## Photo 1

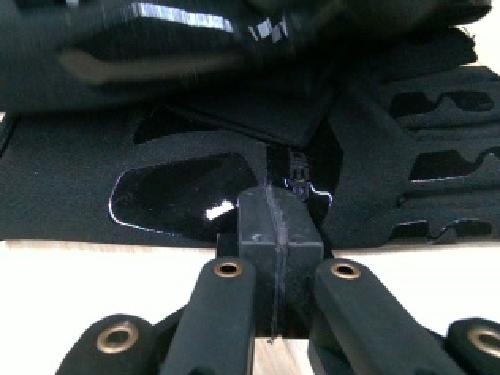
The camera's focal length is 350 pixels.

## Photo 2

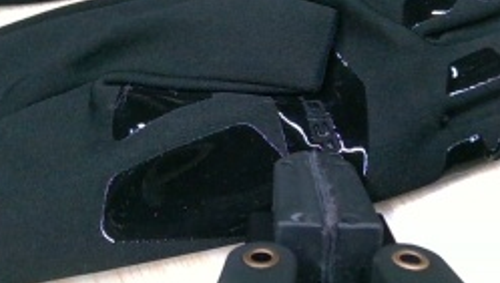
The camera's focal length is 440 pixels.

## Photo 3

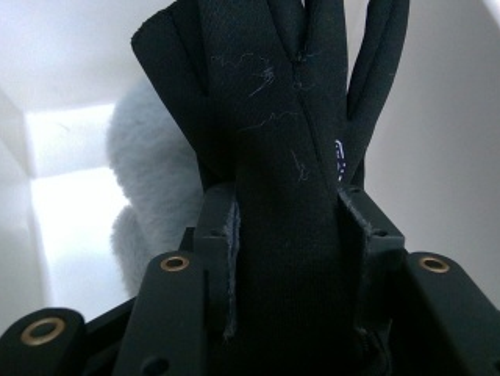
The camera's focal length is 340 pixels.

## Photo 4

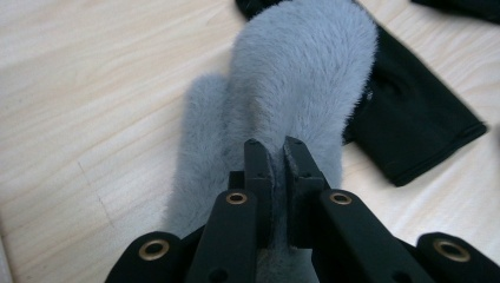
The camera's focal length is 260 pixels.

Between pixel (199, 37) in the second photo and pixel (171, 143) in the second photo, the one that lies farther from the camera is pixel (199, 37) in the second photo.
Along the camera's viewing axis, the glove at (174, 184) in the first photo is 0.114 meters out.
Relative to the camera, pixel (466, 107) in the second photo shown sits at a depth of 0.121 meters.
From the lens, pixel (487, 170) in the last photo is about 0.167 meters away.
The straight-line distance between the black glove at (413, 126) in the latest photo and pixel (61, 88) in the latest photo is 0.226 meters.
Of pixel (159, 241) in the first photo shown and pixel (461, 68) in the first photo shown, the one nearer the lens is pixel (159, 241) in the first photo shown.
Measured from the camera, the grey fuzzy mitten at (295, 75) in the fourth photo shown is 0.122 meters away.
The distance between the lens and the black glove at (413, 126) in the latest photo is 0.156 meters.
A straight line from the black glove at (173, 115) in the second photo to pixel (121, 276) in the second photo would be 0.046 meters long.
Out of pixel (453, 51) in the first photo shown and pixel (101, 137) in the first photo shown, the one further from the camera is pixel (453, 51) in the first photo shown.
